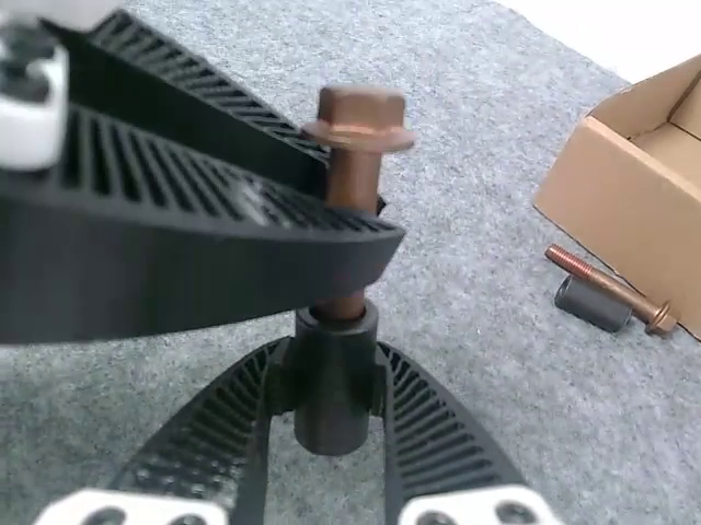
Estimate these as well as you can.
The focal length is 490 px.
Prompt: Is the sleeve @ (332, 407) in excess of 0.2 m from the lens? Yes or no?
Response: No.

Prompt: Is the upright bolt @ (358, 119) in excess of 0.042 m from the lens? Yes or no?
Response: Yes.

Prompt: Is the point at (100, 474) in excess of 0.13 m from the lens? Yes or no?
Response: Yes.

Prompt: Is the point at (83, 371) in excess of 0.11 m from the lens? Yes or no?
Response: Yes.

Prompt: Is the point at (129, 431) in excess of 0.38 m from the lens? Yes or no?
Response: No.

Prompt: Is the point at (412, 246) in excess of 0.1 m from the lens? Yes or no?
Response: Yes.

